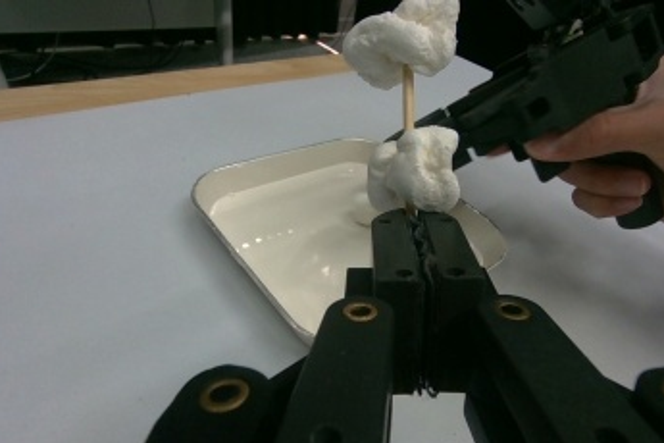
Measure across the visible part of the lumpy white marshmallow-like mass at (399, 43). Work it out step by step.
Real span ≈ 3.6 cm
Edge pixels: (347, 59), (454, 27)
Span in pixels = √((454 − 347)² + (59 − 27)²) = 112 px
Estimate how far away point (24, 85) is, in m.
1.398
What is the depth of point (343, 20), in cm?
248.5
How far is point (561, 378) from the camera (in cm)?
5.6
